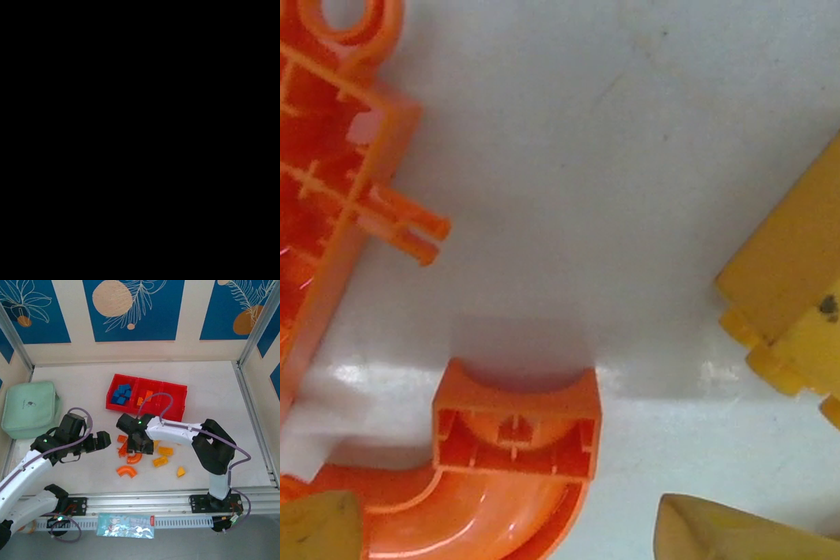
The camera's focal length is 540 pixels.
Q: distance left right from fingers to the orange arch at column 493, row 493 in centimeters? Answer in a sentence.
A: It comes to 0.3 centimetres to the left.
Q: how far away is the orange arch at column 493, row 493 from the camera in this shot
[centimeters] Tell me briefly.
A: 11.4 centimetres.
